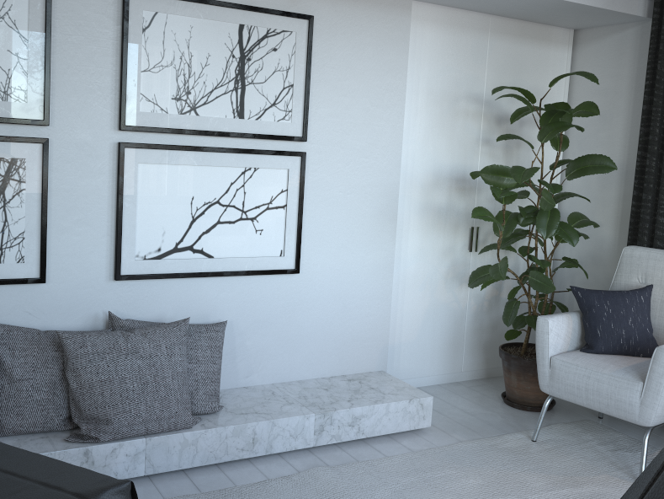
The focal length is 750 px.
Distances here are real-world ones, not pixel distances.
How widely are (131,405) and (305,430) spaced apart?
70cm

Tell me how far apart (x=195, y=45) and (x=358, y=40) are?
76 centimetres

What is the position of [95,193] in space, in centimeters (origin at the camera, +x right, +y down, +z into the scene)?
(-88, -21, 275)

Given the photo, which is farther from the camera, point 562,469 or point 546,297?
point 546,297

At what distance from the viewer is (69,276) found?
2750 millimetres

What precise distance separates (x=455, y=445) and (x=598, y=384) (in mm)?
617

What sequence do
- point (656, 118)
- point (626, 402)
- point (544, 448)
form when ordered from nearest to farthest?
point (626, 402), point (544, 448), point (656, 118)

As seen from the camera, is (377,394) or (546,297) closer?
(377,394)

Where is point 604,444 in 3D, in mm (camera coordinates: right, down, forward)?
(1153, 823, 3205)

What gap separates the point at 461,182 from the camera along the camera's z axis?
376 cm

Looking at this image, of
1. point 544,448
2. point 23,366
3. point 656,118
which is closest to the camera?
point 23,366

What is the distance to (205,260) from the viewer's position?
2.99 metres

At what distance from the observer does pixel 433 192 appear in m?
3.68

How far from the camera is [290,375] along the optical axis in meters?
3.30

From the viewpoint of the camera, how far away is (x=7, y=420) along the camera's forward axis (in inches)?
98.7

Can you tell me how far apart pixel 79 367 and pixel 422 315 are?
5.88 feet

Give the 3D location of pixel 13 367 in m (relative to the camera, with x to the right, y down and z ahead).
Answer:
(-1.08, 0.40, 2.53)

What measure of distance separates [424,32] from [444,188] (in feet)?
2.50

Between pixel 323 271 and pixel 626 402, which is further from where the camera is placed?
pixel 323 271

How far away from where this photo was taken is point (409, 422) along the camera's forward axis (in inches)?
125

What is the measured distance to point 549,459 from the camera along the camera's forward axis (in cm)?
301

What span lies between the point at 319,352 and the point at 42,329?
3.93 feet

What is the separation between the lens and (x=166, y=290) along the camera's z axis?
2.95 metres
